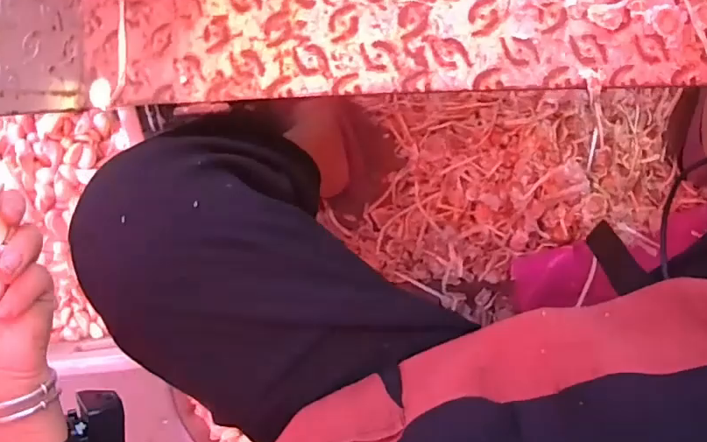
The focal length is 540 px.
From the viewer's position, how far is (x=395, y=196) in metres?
0.73

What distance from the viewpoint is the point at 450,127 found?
683mm

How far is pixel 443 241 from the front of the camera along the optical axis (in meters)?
0.73

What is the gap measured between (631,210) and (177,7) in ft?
1.91

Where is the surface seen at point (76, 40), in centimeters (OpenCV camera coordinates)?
(-23.4, -14.4, 39.3)

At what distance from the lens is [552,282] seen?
0.61 metres

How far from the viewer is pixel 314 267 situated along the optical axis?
380 mm

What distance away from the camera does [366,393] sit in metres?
0.32

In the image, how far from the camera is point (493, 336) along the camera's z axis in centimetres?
31.6

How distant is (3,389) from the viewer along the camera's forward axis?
0.848 feet

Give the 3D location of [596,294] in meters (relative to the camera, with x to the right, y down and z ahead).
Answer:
(0.284, 0.095, 0.589)

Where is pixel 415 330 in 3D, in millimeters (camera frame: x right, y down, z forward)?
(46, 83, 400)

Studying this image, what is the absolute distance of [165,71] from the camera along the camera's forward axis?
15.37 inches
